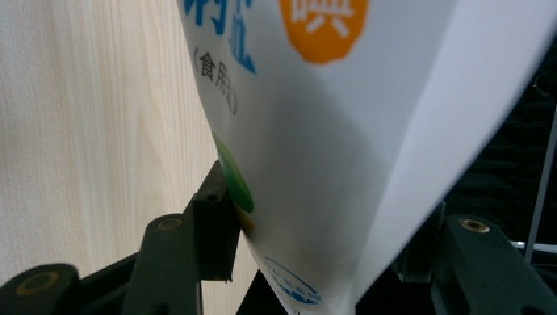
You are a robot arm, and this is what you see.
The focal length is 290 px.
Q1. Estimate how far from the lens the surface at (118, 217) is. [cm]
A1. roughly 18.2 cm

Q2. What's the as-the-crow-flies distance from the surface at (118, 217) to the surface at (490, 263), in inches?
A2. roughly 7.6 in

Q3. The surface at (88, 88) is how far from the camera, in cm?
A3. roughly 15.7 cm

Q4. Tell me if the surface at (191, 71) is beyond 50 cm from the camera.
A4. no

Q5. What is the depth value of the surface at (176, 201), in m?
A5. roughly 0.247 m

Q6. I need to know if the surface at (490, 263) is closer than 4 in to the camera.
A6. yes

